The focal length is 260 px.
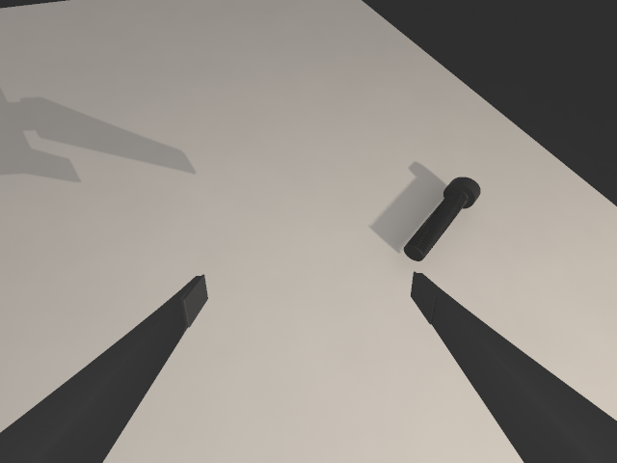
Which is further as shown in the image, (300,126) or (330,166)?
(300,126)

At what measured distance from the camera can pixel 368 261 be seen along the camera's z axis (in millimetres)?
244

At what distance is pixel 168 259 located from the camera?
22.9 centimetres

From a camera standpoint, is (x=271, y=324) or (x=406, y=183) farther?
(x=406, y=183)

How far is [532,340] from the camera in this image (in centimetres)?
22.3

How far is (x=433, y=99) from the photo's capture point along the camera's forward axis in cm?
37.3

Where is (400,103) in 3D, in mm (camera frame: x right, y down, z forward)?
(128, -178, 362)

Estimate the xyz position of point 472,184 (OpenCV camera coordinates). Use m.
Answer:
(0.164, -0.047, 0.260)

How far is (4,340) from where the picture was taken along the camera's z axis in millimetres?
190

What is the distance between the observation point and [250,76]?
0.362 meters

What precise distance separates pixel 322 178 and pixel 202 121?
164mm

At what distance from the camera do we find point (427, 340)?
0.215 metres

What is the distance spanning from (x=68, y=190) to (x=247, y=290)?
0.673 ft

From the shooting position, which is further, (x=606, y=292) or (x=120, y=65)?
(x=120, y=65)

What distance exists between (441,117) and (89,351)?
1.483ft

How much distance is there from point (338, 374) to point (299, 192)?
17.2cm

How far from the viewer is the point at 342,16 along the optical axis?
467mm
